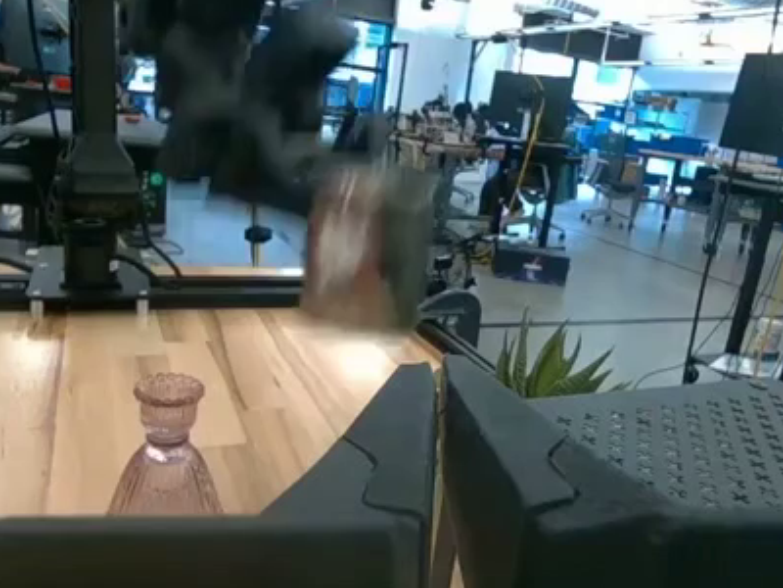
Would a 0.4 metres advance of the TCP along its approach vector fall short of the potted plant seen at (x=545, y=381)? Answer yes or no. no
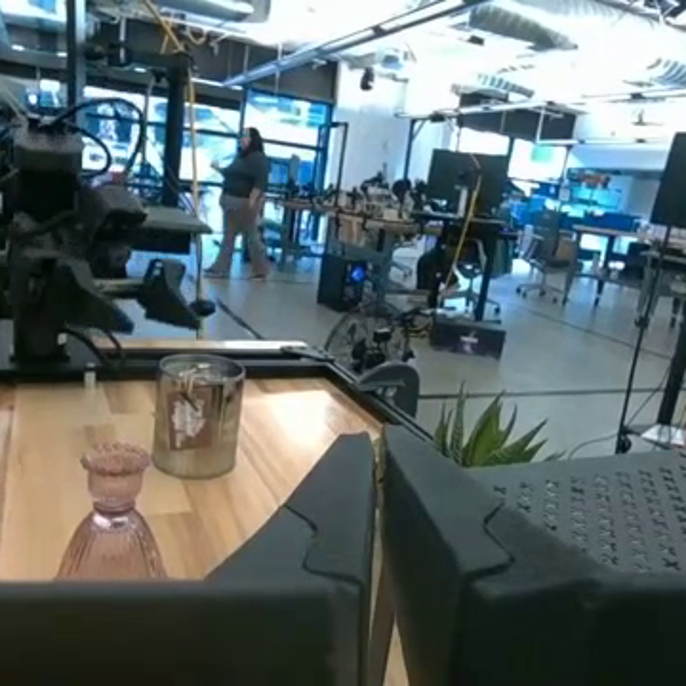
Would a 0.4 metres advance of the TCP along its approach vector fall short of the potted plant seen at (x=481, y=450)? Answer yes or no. no
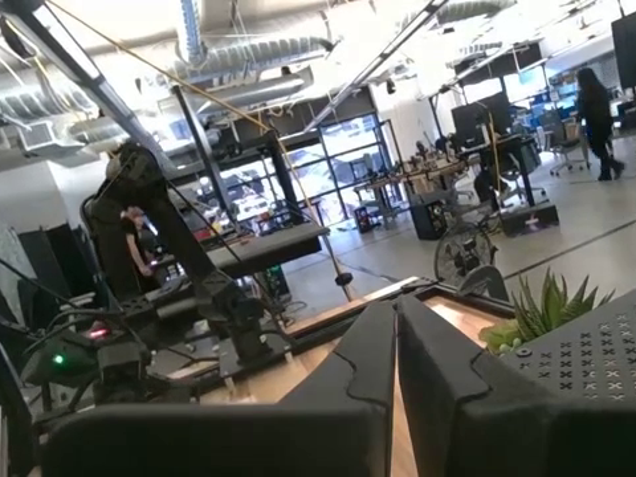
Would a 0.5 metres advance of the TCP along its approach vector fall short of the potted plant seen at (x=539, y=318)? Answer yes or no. no
